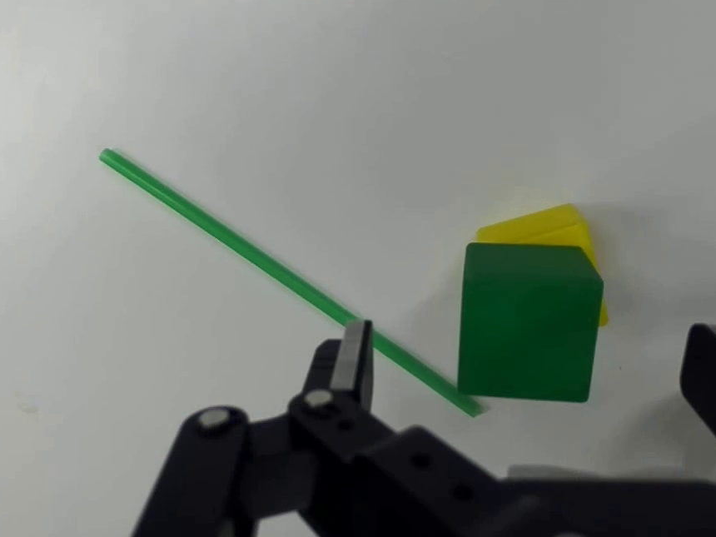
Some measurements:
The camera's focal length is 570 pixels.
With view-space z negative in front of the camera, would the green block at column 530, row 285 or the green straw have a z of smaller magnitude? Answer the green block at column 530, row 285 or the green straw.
the green block
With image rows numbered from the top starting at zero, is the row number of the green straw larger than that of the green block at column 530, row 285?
no
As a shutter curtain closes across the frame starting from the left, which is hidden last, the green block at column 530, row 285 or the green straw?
the green block
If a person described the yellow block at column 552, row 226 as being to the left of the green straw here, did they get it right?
no
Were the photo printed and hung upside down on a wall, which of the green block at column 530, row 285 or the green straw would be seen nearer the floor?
the green straw
